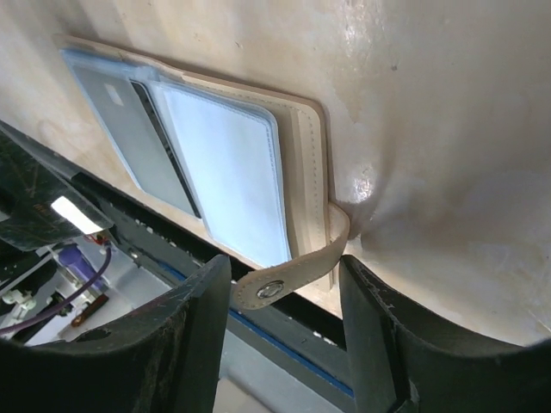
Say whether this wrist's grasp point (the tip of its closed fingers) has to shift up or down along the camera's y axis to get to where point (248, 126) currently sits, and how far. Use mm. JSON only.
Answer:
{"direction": "up", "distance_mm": 49}

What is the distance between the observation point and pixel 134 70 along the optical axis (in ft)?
0.533

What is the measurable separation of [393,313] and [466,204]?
0.126ft

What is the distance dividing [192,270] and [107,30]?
0.720 feet

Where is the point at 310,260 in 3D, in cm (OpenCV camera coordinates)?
(1.2, 1.8, 12.4)

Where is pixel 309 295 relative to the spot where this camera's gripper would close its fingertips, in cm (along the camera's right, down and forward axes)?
(1.6, 2.9, 6.2)

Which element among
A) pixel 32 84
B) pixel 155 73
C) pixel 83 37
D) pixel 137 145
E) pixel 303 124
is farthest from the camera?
pixel 32 84

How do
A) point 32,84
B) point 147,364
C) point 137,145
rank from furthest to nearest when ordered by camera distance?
point 32,84 → point 137,145 → point 147,364

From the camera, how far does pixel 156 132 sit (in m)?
0.182

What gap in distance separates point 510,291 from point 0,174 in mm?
191

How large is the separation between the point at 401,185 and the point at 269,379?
38.0 centimetres

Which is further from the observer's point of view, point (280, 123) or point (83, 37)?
point (83, 37)

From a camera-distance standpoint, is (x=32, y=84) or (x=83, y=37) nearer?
(x=83, y=37)

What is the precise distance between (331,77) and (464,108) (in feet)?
0.118

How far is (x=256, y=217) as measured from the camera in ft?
0.561

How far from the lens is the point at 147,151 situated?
205 millimetres

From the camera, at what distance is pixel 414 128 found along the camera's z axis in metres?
0.095

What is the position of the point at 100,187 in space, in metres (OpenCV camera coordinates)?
(-0.179, -0.020, 0.389)

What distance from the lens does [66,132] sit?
0.313m

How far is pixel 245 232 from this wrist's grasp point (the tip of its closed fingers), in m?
0.045

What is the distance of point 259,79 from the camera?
121 mm

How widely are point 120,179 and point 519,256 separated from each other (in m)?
0.282

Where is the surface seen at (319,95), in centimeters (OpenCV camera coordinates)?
(1.3, -3.3, 10.9)

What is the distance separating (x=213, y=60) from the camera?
5.14 inches

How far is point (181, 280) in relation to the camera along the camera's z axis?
376mm

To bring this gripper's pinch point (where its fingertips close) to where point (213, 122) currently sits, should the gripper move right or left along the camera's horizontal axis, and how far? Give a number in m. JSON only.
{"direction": "left", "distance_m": 0.027}

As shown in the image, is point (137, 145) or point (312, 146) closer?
point (312, 146)
